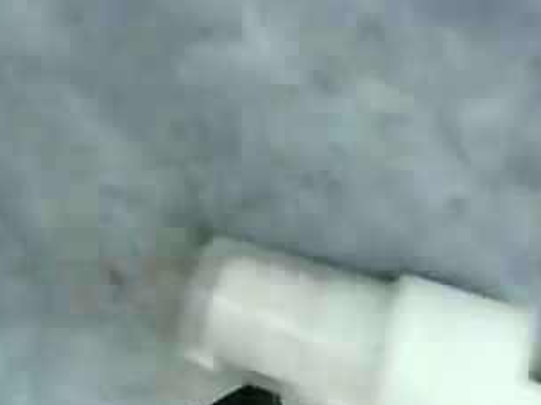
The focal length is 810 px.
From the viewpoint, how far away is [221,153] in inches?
3.87

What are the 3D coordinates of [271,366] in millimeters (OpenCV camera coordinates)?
(0, 24, 116)

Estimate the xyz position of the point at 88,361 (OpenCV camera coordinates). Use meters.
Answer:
(-0.031, 0.027, 0.135)

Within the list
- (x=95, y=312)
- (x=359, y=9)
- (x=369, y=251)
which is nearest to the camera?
(x=359, y=9)

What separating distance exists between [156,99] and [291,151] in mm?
17

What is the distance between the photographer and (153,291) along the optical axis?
0.12 meters

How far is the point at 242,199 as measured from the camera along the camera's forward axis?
0.10 m

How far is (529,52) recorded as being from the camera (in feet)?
0.26

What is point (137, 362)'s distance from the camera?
0.433 ft

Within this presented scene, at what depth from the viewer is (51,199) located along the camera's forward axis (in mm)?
112

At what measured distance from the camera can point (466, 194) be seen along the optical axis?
0.301 feet

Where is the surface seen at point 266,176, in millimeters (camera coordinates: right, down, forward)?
(-1, -3, 99)

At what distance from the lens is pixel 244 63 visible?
8.9 centimetres

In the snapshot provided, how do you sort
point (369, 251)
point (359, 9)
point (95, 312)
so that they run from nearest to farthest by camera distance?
point (359, 9), point (369, 251), point (95, 312)

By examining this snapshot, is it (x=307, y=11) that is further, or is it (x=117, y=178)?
(x=117, y=178)

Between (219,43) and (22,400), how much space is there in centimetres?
9.0

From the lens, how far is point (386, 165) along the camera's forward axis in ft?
0.30

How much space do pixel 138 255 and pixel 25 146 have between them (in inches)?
0.82

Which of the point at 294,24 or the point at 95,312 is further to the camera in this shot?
the point at 95,312

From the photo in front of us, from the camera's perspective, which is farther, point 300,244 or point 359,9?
point 300,244

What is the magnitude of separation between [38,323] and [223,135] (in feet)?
0.18

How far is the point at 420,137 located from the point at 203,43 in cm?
2.5
